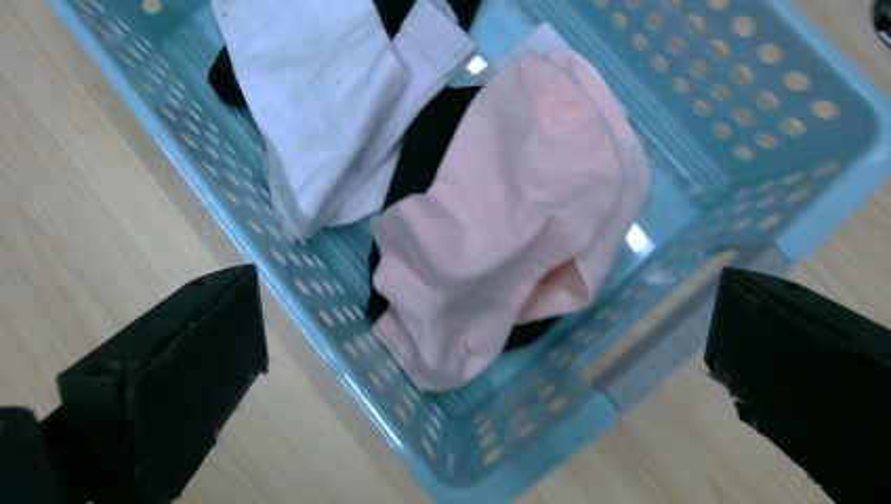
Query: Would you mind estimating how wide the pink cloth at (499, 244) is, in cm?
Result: My estimate is 8.6 cm.
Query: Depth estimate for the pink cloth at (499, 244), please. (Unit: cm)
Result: Maybe 19.1 cm.
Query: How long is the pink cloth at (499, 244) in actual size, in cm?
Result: My estimate is 16.8 cm.
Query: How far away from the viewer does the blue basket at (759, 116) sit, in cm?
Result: Estimated at 20.0 cm.
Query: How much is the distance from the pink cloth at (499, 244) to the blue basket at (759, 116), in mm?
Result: Best guess: 130 mm.
